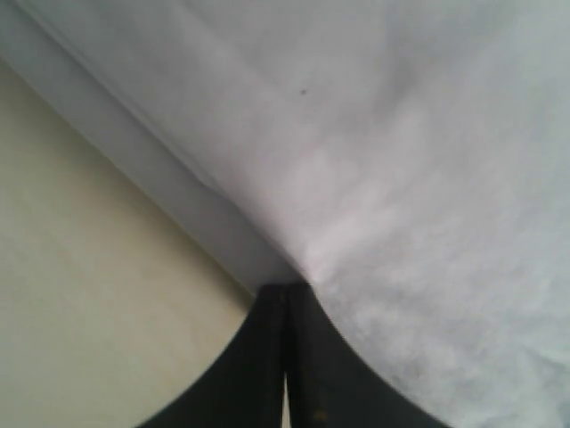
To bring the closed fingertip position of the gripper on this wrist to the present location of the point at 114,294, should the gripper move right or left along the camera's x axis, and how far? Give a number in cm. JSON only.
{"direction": "left", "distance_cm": 5.5}

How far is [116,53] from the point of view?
113 mm

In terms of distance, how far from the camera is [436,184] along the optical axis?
128mm

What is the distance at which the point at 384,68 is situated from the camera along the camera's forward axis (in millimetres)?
116

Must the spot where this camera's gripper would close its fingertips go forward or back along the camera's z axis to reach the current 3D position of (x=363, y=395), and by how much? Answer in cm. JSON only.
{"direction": "back", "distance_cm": 5.1}

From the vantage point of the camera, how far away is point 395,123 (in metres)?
0.121

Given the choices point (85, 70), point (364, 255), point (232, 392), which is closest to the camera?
point (232, 392)

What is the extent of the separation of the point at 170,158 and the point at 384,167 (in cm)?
6.1

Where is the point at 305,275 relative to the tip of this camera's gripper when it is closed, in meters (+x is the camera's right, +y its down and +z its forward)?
(0.005, -0.010, 0.015)

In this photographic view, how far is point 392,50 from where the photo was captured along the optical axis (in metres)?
0.115

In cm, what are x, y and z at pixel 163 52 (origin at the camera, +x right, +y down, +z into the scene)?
(-3.0, -3.7, 11.2)

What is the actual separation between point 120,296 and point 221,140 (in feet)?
0.200

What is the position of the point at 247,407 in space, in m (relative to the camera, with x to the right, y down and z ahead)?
(-0.005, 0.031, 0.065)

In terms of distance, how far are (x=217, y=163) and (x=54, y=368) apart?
0.102 meters

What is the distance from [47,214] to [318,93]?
87 millimetres

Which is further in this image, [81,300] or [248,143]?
[81,300]

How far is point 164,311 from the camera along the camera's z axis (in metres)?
0.139

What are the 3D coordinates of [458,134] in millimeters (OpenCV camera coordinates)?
(49, -18, 123)

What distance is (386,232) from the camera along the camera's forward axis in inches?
5.27

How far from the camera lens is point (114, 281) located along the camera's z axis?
0.137 meters

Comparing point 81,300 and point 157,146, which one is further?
point 81,300

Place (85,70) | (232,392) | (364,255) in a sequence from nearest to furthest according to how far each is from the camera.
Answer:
1. (232,392)
2. (85,70)
3. (364,255)

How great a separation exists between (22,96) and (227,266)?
2.84 inches

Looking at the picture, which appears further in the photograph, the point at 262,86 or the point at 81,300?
the point at 81,300

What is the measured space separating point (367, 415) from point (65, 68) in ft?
0.349

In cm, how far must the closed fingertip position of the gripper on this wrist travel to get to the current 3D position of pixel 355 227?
3.5

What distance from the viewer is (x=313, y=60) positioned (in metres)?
0.114
